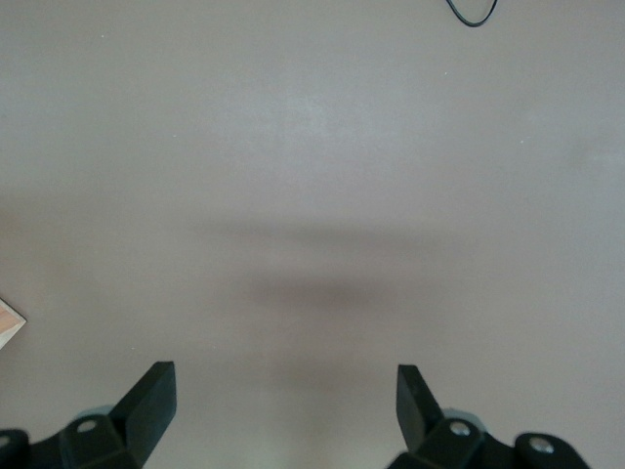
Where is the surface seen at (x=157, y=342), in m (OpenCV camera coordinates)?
(-0.251, 0.173, 0.608)

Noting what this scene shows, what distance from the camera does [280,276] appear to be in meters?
0.589

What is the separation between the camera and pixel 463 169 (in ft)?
1.833

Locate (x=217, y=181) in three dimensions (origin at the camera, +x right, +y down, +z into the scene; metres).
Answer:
(-0.146, -0.073, 0.559)

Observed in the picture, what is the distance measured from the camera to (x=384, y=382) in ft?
2.148

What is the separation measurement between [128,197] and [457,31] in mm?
515

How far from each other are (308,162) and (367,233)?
13.6 centimetres

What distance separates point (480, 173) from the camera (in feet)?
1.838

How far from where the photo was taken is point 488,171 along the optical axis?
560 mm

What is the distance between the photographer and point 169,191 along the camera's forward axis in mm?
562

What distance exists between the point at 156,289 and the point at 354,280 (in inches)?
11.91

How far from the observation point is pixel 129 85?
53.7 centimetres

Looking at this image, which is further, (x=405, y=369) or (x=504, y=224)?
(x=504, y=224)

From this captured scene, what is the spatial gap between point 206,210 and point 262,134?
0.452 feet

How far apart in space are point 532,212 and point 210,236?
47.7 cm

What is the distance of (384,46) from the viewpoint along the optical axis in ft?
1.733

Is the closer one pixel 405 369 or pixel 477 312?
pixel 405 369

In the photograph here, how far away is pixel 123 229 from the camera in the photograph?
573mm

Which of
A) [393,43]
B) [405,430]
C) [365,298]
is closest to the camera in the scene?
[405,430]

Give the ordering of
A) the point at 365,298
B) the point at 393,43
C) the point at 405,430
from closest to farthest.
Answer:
the point at 405,430 < the point at 393,43 < the point at 365,298

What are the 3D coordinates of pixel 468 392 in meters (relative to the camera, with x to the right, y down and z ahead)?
(0.241, 0.259, 0.629)

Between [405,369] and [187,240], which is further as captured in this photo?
[187,240]

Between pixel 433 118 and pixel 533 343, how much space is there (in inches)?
15.16
